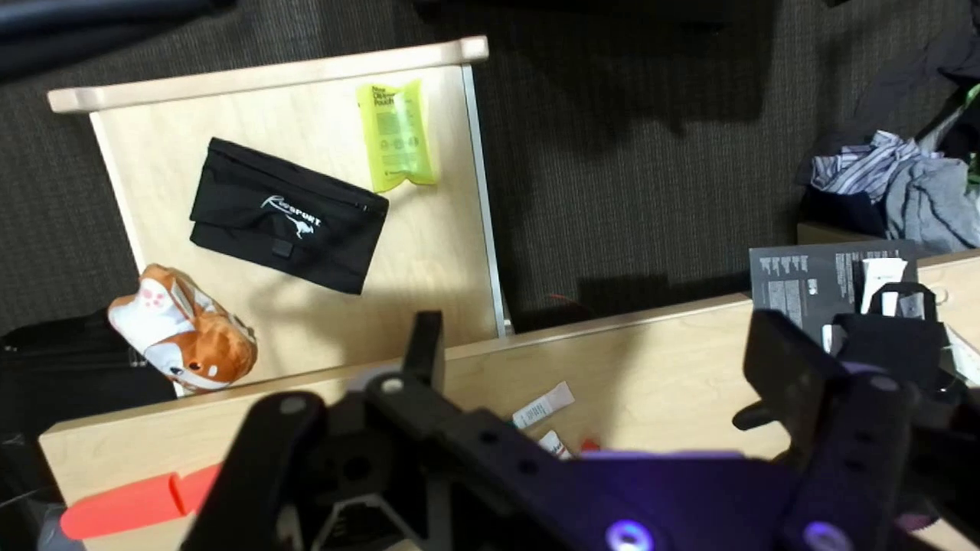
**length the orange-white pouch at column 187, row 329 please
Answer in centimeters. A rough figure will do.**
12 centimeters

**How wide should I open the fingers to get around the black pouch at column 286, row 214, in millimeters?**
102 millimeters

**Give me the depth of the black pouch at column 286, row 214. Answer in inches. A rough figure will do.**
21 inches

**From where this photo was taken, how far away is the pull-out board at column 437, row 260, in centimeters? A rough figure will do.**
57 centimeters

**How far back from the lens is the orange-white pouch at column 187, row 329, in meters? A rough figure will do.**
0.52 meters

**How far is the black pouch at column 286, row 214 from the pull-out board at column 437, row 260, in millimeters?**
149 millimeters

